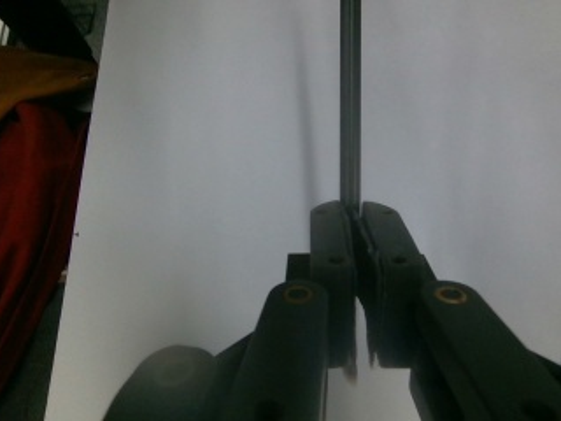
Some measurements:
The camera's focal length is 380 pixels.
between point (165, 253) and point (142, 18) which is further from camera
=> Point (142, 18).
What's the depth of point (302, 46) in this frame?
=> 21 centimeters.
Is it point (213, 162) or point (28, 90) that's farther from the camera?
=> Point (28, 90).
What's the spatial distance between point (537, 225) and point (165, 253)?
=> 18 centimeters.
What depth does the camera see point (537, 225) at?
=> 16 centimeters.
